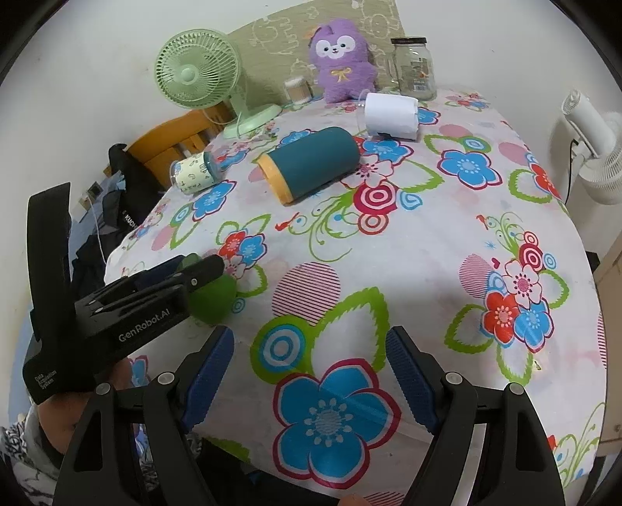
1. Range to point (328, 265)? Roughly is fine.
203mm
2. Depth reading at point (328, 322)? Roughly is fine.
173mm
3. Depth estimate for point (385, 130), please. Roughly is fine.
269mm
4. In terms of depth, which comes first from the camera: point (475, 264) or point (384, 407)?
point (384, 407)
